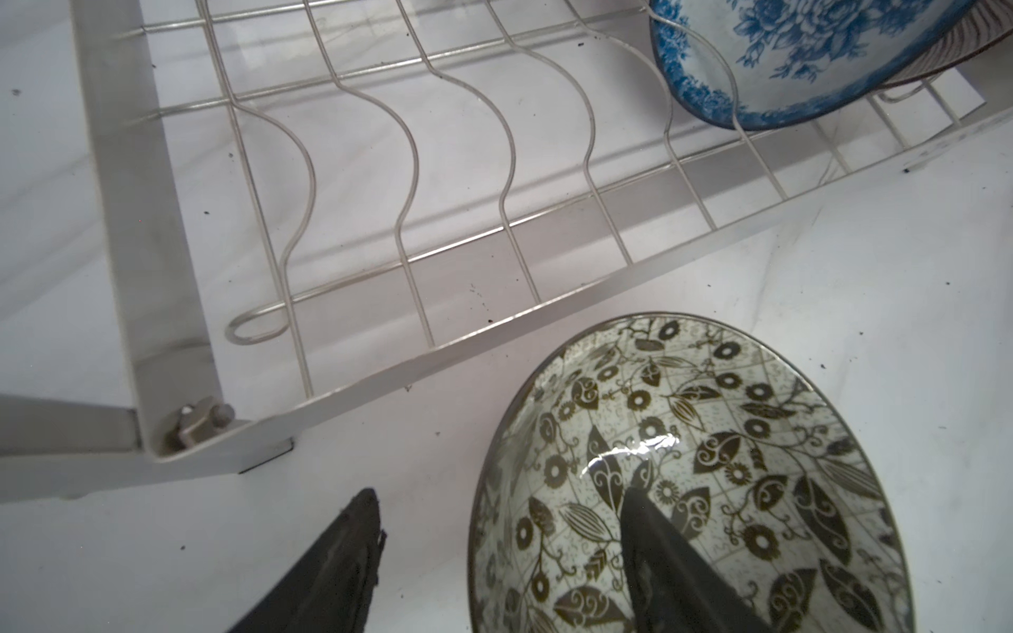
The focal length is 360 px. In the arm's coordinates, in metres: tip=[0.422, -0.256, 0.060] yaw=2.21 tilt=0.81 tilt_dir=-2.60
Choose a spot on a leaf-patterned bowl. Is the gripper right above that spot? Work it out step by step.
Leaf-patterned bowl: pixel (713, 466)
Going straight down, the gripper lands at: (498, 513)
Error right in the picture ≈ 0.085 m
Error up in the picture ≈ 0.008 m
Picture right, in the arm's axes = (cos(yaw), sin(yaw)) = (cos(2.21), sin(2.21)) = (-0.597, 0.803)
Picture up, in the arm's axes = (-sin(yaw), cos(yaw)) = (-0.803, -0.597)
Move = error right × picture right + error up × picture up = 0.085 × (-0.597, 0.803) + 0.008 × (-0.803, -0.597) = (-0.057, 0.063) m
New position = tip + move = (0.422, -0.256) + (-0.057, 0.063) = (0.365, -0.193) m
Distance to move = √((-0.057)² + 0.063²) = 0.085 m
Lined up (within 0.02 m)? 0.085 ≥ 0.02, so no
